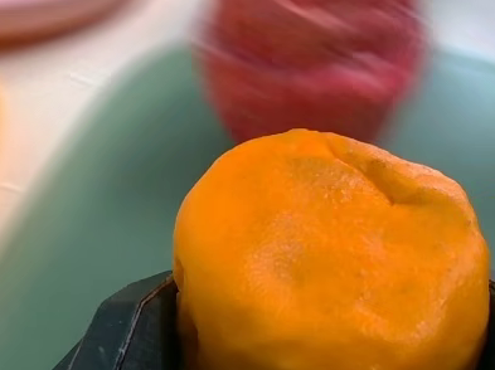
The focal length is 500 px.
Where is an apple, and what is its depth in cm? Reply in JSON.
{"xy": [310, 43], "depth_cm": 13.0}
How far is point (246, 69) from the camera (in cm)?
13.9
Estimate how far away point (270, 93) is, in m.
0.140
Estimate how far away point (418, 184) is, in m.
0.087
